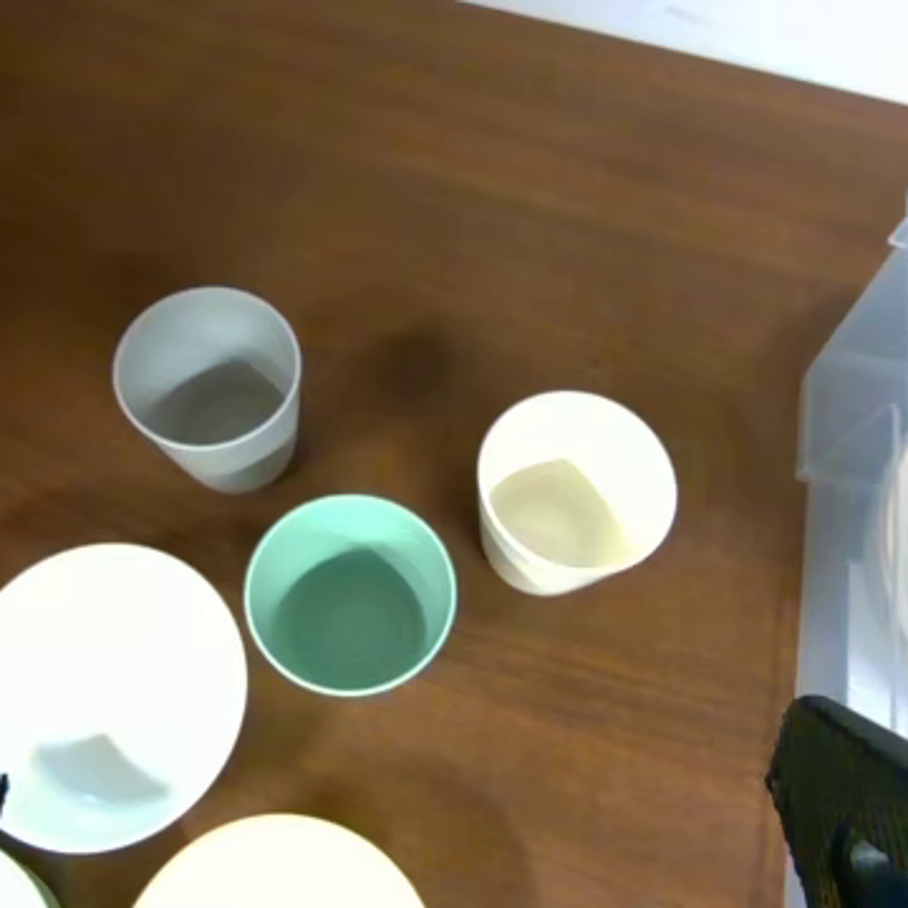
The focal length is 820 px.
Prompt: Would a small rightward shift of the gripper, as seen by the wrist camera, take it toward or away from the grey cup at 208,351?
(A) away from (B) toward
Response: A

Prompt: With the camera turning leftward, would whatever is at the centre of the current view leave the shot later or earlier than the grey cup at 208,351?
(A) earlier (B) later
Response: A

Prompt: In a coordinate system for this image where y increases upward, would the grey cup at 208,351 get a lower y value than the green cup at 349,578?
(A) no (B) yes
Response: A

